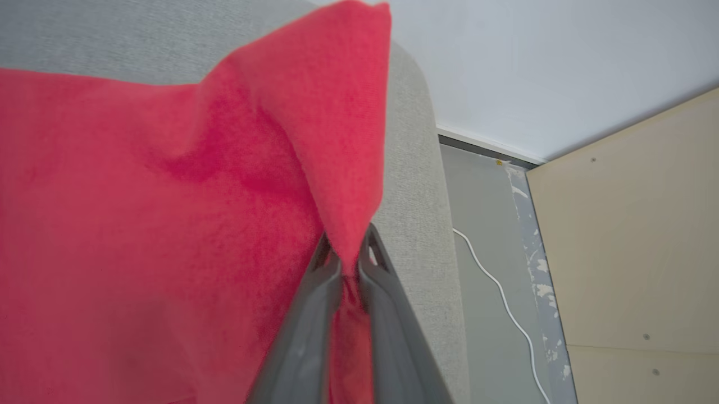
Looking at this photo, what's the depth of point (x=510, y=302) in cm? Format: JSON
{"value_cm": 79.3}
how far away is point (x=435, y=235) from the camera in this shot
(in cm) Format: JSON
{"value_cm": 28.3}
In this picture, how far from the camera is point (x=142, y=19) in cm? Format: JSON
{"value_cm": 19.7}
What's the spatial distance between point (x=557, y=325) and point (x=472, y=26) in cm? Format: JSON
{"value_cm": 87.6}
